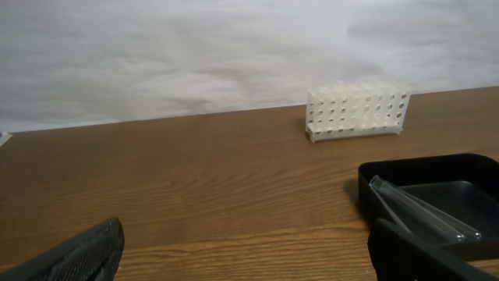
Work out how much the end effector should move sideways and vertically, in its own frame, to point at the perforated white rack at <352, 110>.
right 0.176 m, then down 0.083 m
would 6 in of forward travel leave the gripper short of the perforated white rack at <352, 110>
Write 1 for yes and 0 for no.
1
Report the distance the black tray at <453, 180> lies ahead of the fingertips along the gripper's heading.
about 0.247 m
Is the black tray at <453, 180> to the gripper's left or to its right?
right
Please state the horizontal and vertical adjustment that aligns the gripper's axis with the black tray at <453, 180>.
right 0.288 m, then down 0.139 m
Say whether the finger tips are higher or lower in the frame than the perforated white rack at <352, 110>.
lower
